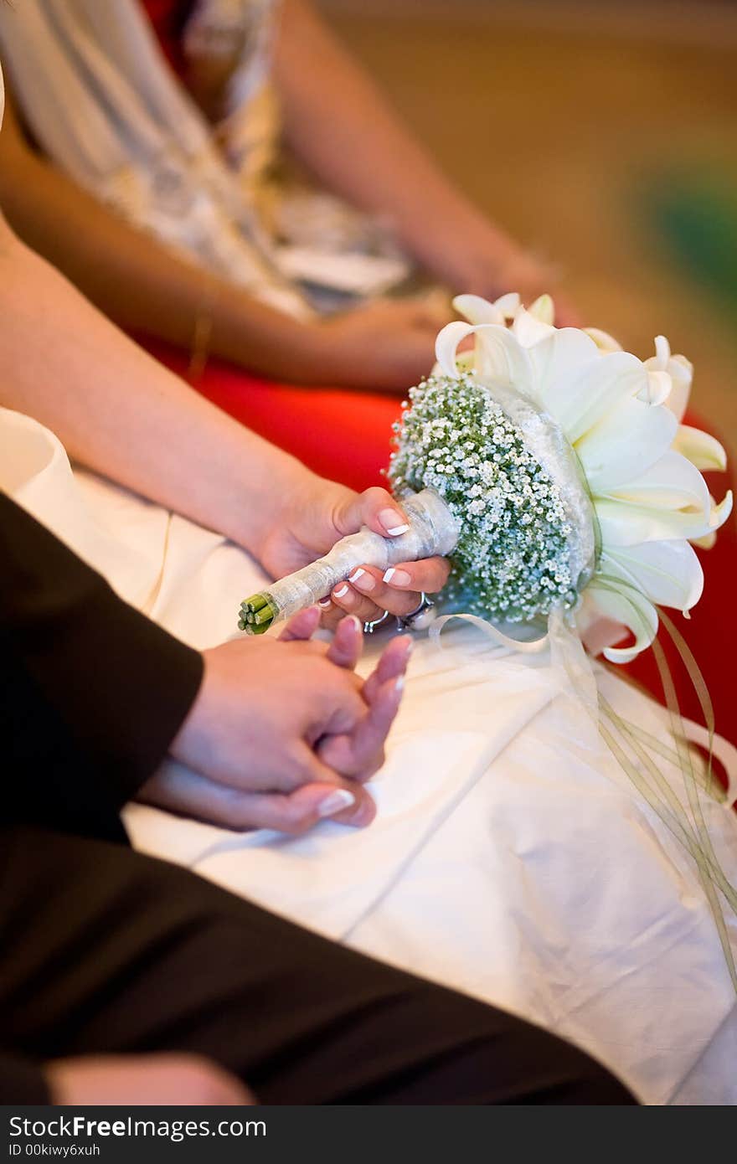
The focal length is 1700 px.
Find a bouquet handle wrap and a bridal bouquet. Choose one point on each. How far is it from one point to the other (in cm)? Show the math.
Bouquet handle wrap: at (355, 554), depth ≈ 103.2 cm
Bridal bouquet: at (555, 522), depth ≈ 102.7 cm
Offset across the image ≈ 12.3 cm
Depth offset = 103.2 - 102.7 = 0.5 cm
Distance = √(offset across the image² + depth offset²) = √(12.3² + 0.5²) = 12.3 cm
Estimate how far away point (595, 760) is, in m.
1.044
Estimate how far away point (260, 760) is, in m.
0.928
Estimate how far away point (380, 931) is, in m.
0.922
